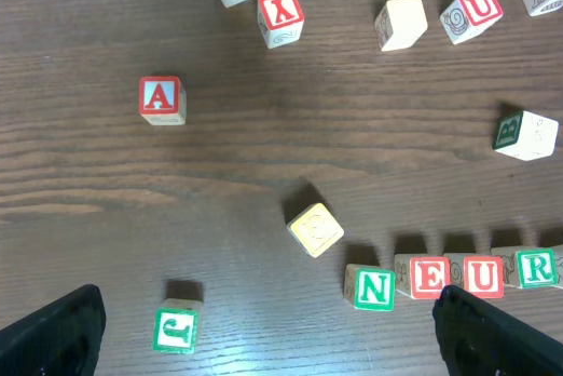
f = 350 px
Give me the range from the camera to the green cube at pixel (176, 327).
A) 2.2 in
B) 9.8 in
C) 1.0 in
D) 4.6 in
B)
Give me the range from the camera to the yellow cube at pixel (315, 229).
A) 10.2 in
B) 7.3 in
A)
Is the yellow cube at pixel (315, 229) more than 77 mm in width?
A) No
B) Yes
A)
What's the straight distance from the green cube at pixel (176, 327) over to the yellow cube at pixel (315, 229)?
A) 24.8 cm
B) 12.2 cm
B)
